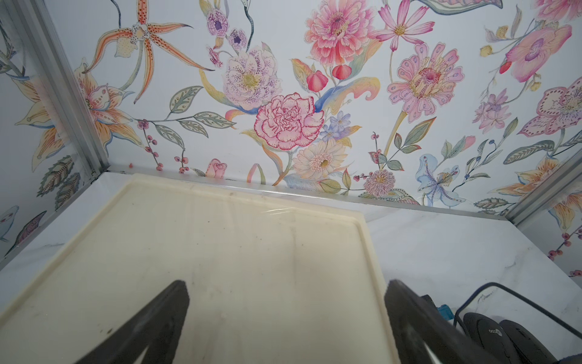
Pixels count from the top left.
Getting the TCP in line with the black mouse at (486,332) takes 30.9 centimetres to the right and 25.9 centimetres down.
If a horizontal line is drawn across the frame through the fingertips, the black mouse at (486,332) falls below it.
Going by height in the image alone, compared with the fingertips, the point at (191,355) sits lower.
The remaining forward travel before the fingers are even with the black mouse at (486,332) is 11.9 centimetres.
